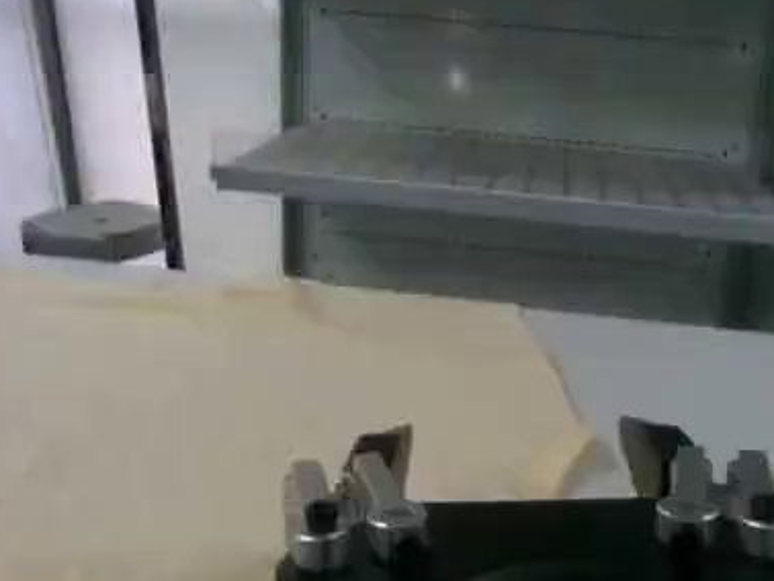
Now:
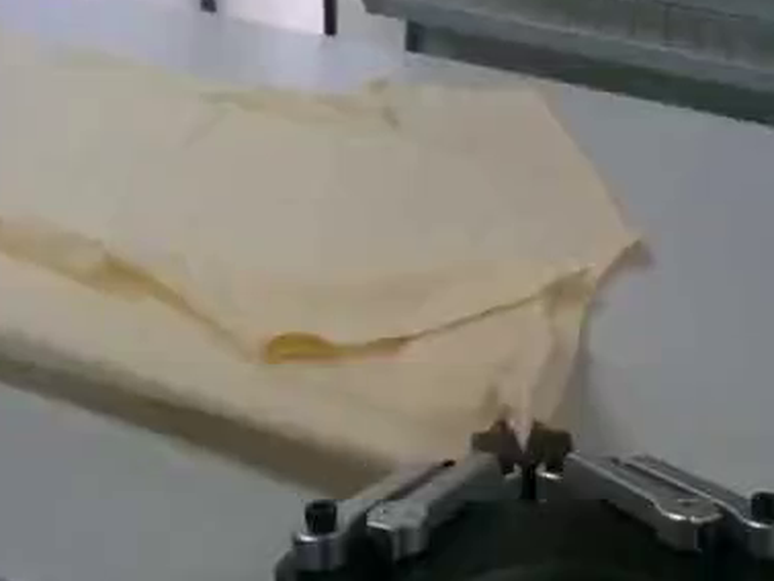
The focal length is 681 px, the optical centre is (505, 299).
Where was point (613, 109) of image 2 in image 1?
[481, 334]
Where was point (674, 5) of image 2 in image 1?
[574, 143]
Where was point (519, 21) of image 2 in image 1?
[395, 184]
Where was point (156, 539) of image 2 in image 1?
out of view
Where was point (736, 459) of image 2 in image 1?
out of view
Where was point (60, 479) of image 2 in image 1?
out of view
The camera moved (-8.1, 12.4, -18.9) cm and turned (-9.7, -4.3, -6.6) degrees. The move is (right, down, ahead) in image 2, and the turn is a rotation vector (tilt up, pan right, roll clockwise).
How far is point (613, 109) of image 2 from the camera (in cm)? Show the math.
Match in image 1: (481, 334)
Lens distortion: small
Without the rotation = (481, 334) rotated by (9.7, 4.3, 6.6) degrees = (535, 218)
Disparity in y = 218 - 109 = 109 px
Pixels from centre = 218 - 299 = -81 px
Depth = (focal length * move down - pixels from centre * move ahead) / disparity = (681 * 12.4 - (-81) * (-18.9)) / 109 = (8444.4 - 1530.9) / 109 = 6913.5 / 109 = 63.4 cm
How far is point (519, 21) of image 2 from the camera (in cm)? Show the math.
Match in image 1: (395, 184)
Lens distortion: small
Without the rotation = (395, 184) rotated by (9.7, 4.3, 6.6) degrees = (464, 53)
Disparity in x = 464 - 519 = -55 px
Pixels from centre = 464 - 505 = -41 px
Depth = (focal length * move right - pixels from centre * move ahead) / disparity = (681 * (-8.1) - (-41) * (-18.9)) / (-55) = (-5516.1 - 774.9) / (-55) = -6291 / (-55) = 114.4 cm
